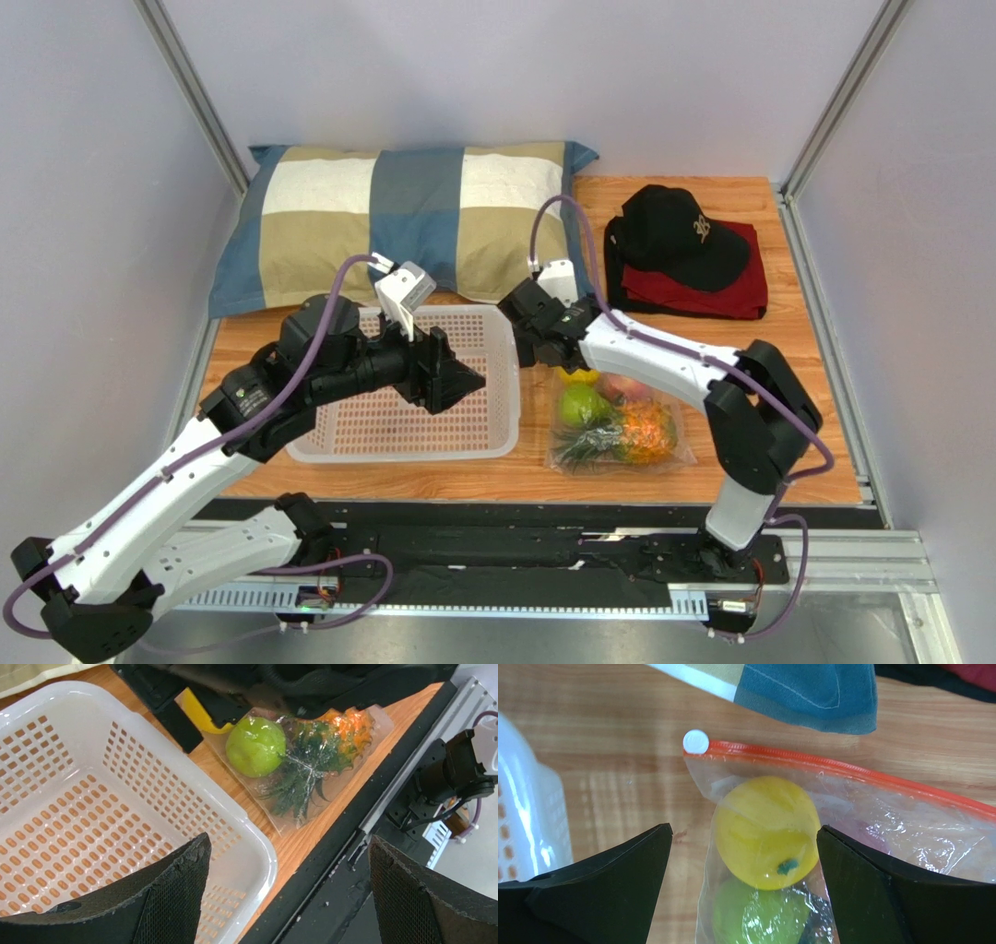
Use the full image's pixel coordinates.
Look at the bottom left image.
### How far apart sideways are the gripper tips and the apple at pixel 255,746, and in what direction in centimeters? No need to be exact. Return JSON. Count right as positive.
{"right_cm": -4}

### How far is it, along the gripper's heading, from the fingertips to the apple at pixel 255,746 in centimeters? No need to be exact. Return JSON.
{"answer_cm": 23}

